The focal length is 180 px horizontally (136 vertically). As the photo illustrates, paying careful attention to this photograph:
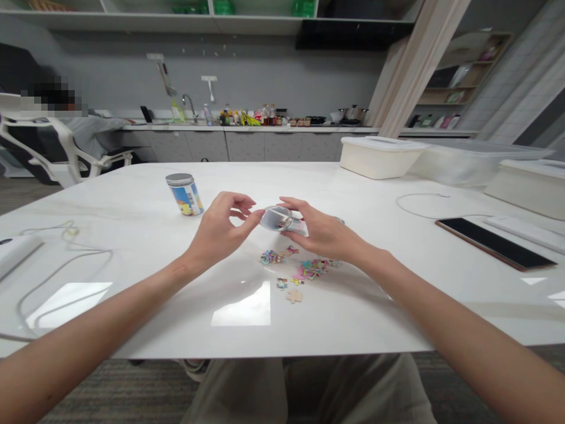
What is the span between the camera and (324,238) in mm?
247

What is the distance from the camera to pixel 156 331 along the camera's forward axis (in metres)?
0.20

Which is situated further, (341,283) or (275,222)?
(275,222)

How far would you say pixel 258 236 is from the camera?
1.240 feet

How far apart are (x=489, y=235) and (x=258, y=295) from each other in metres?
0.49

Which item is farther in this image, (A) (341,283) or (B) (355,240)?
(A) (341,283)

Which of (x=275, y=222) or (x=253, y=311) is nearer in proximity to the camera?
(x=253, y=311)

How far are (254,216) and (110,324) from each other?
0.663 feet

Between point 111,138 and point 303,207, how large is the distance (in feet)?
8.09

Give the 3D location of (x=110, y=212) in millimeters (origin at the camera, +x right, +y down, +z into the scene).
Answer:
(-428, 2, 427)

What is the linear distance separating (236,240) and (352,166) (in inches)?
28.02

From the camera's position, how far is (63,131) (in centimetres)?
117.8

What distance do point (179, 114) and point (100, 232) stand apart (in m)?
2.45

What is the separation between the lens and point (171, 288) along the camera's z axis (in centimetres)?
19.4

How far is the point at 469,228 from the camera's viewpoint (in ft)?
1.40

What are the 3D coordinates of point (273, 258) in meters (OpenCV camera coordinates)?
(-0.018, 0.107, 0.318)

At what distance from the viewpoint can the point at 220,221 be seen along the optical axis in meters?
0.22

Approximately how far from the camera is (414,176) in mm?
764

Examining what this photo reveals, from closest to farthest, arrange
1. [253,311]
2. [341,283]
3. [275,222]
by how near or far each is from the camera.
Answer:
1. [253,311]
2. [341,283]
3. [275,222]

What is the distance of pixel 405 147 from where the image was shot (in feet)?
2.04

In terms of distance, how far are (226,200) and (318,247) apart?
0.15 metres

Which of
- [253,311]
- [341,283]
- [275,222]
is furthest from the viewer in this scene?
[275,222]

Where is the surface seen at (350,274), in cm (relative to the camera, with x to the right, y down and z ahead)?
(10.6, 13.0, 29.6)
